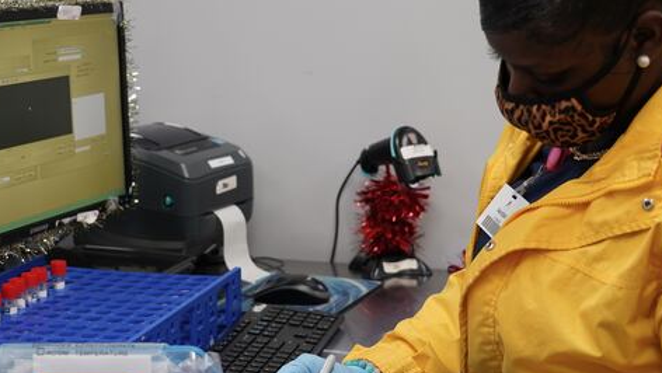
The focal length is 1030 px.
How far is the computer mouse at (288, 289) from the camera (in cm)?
184.9
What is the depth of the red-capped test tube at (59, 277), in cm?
155.7
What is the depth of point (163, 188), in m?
1.966
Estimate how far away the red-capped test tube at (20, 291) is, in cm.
147.1
